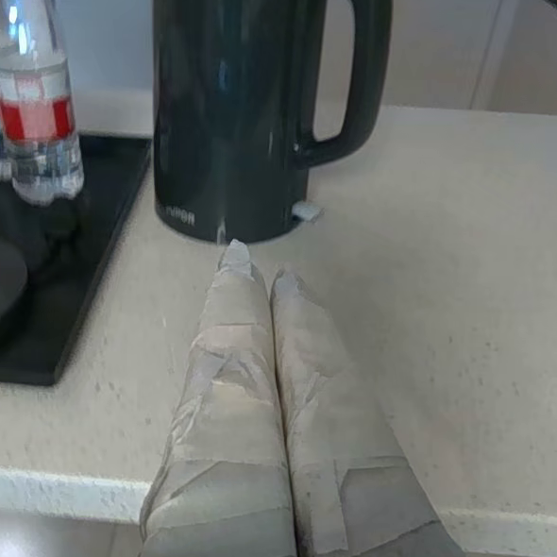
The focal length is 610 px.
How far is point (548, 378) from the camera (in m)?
0.40
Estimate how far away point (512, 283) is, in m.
0.47
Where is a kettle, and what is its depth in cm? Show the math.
Pixel: (239, 150)
Opposite edges: (154, 116), (377, 116)
Size in the image = 377 - 154 = 223 px
Actual size ≈ 17.2 cm
Distance = focal length · actual size / size in the image = 610 · 17.2 / 223 = 47.0 cm
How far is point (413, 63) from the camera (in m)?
1.89
